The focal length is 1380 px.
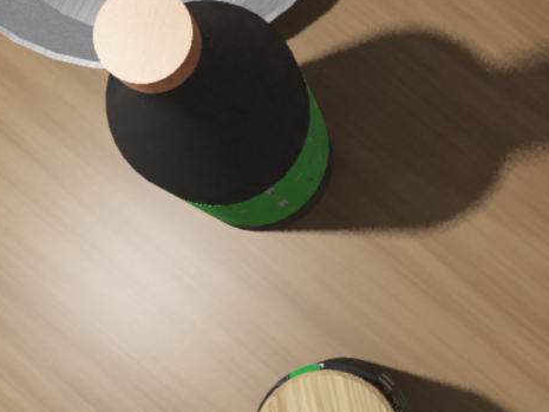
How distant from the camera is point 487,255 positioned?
2.269 ft

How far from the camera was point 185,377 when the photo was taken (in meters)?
0.702

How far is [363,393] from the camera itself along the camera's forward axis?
0.555 m

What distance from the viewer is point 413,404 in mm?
689

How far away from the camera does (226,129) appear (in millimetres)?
485

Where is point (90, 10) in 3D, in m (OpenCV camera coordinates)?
(-0.096, -0.103, 0.721)

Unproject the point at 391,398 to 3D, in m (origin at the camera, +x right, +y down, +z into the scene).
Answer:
(0.048, 0.080, 0.572)

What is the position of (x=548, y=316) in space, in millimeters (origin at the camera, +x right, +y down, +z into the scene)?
(136, 55, 686)

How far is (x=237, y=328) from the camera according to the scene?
0.702 m

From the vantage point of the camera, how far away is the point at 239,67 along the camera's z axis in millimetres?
480

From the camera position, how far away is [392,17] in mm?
707

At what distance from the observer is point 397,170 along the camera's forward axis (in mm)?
700
